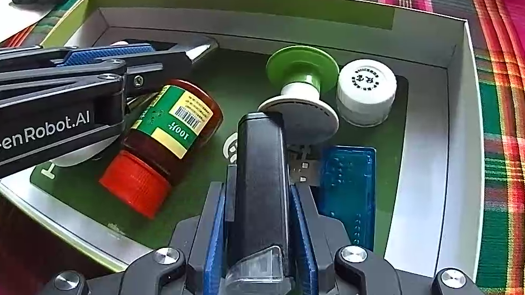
Query: width of the white-capped jar near 367,91 in cm? Roughly is fine. Digits only.
Result: 3
Query: what's the real distance the red cap near 136,183 to the blue USB reader near 346,184
Use cm. Roughly is fine. Digits only.
Result: 8
